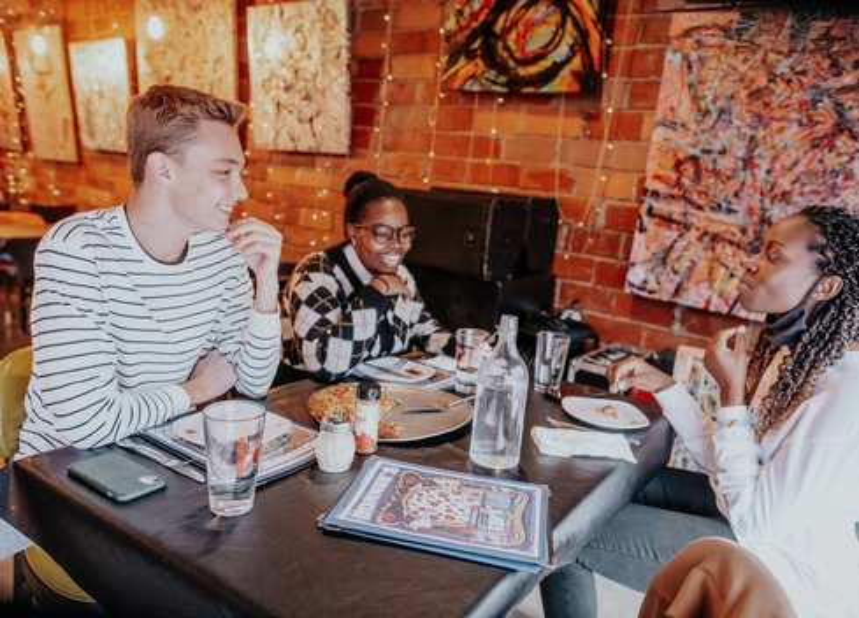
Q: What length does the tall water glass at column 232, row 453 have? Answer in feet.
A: close to 0.6 ft
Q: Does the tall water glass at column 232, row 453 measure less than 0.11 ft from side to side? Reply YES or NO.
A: NO
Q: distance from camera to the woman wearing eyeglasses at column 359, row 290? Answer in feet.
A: Depth: 7.5 ft.
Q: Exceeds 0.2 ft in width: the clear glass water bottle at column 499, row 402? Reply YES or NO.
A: YES
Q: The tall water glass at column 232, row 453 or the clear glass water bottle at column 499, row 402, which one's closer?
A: Going with the tall water glass.
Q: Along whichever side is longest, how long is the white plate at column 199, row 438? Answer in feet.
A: I'd put the white plate at column 199, row 438 at 0.7 ft.
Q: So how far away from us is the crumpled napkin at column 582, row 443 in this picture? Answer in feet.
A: It's about 5.3 ft away.
